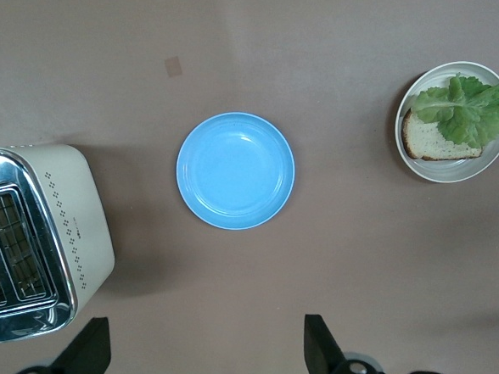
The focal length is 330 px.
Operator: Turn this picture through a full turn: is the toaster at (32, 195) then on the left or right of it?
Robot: Left
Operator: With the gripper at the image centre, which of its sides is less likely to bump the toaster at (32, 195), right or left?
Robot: Right
